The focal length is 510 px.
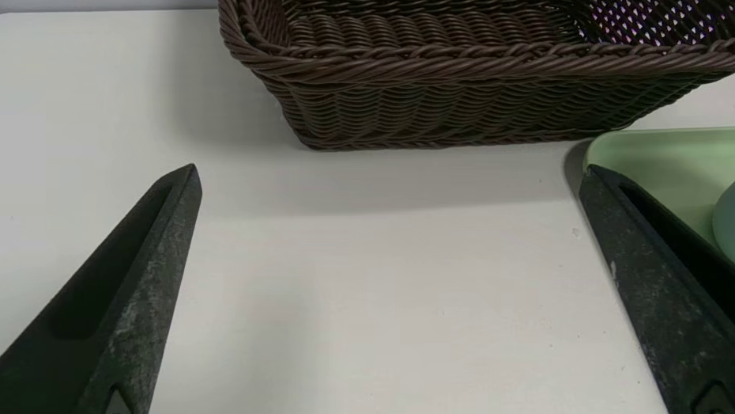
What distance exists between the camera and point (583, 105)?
0.299m

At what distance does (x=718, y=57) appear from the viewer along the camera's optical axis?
0.254m

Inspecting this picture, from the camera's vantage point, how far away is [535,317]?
273 millimetres

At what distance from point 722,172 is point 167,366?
354 mm

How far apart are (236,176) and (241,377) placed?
4.74 inches

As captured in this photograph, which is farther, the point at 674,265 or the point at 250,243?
the point at 250,243

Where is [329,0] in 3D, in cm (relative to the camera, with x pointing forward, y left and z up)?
(38.4, 2.9, 15.8)

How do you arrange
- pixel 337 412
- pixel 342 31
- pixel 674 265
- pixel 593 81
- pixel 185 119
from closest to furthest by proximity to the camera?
1. pixel 674 265
2. pixel 337 412
3. pixel 593 81
4. pixel 185 119
5. pixel 342 31

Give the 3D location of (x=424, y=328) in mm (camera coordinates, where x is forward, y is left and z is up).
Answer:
(264, -29, -62)

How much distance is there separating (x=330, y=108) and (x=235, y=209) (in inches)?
3.24

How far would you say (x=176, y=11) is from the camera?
395 millimetres

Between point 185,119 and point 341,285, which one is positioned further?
point 185,119

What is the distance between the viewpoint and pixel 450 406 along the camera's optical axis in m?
0.244

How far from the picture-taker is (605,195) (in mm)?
111

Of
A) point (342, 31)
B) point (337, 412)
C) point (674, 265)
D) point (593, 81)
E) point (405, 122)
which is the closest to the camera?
point (674, 265)

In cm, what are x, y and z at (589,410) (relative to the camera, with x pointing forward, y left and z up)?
(24.9, -10.5, -9.7)

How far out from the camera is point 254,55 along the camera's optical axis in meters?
0.224

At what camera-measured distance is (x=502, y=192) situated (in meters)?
0.317

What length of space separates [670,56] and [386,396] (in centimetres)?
21.3

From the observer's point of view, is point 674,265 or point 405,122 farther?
point 405,122

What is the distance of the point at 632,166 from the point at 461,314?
0.523 ft

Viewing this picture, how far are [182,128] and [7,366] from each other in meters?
0.282

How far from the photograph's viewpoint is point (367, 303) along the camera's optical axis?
27.0 cm
